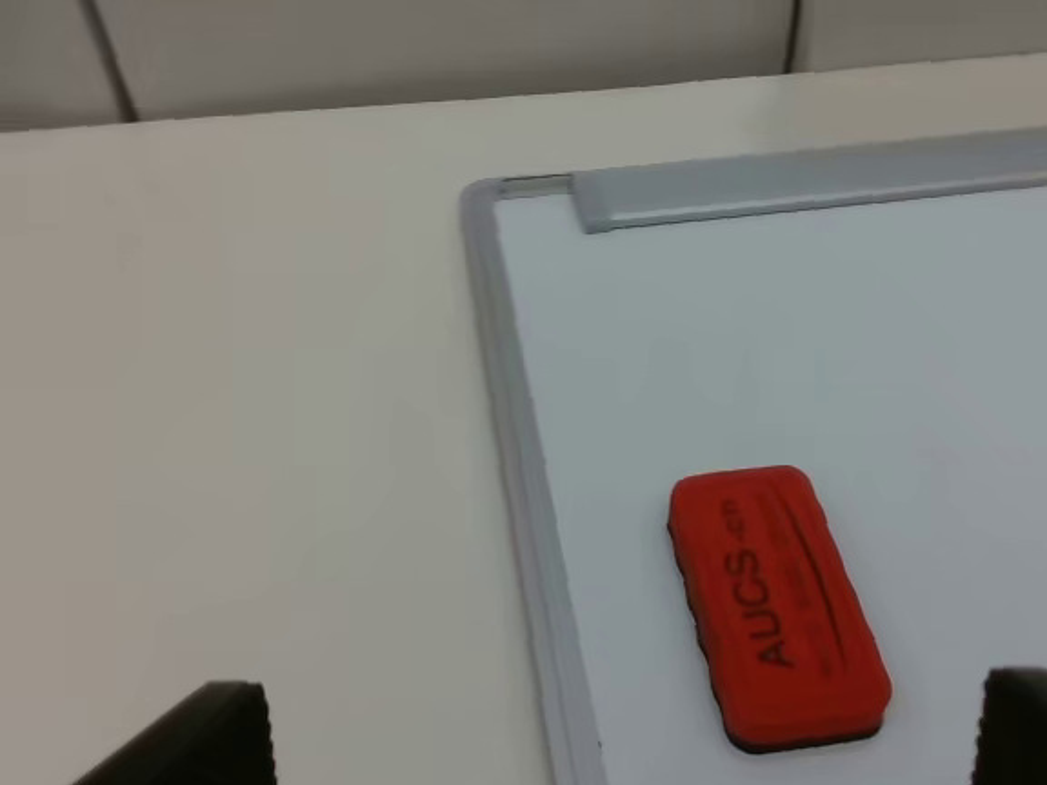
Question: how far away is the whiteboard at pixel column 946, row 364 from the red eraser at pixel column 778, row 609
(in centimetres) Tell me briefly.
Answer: Somewhere around 17 cm.

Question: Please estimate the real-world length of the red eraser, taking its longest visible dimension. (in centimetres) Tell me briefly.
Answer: Approximately 11 cm.

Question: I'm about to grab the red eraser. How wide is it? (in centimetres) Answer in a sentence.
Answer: It measures about 6 cm.

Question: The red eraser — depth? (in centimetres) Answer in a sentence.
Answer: It's roughly 40 cm from the lens.

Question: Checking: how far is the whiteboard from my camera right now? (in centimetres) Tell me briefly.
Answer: About 50 cm from the camera.

